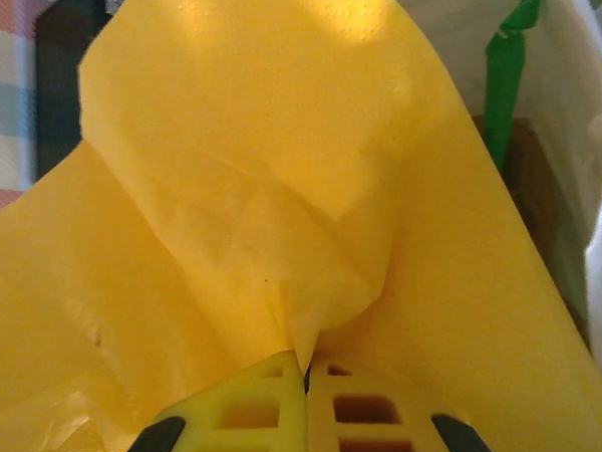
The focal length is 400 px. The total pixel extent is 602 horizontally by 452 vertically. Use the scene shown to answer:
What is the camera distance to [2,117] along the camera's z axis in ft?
2.046

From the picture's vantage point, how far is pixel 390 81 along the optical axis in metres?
0.095

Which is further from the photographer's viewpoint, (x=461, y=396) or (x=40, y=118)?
(x=40, y=118)

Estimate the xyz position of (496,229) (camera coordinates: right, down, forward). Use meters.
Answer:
(0.047, 0.001, 0.094)

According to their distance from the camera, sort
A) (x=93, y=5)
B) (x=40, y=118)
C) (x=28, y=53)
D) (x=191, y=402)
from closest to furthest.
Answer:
1. (x=191, y=402)
2. (x=93, y=5)
3. (x=40, y=118)
4. (x=28, y=53)

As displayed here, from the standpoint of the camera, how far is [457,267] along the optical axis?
0.097 metres

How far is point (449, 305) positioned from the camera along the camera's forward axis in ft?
0.316

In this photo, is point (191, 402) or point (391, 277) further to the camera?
point (391, 277)

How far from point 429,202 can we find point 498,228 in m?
0.017

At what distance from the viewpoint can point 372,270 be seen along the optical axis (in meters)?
0.096

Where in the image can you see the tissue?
(285, 184)

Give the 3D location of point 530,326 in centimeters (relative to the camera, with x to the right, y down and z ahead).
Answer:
(5.3, 2.3, 9.0)

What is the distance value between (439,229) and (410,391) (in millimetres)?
43

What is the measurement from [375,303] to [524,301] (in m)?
0.034

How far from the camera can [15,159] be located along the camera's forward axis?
2.073 feet

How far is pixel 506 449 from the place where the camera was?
8.9 cm

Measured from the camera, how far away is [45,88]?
60.1cm

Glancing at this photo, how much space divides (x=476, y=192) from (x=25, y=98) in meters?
0.780
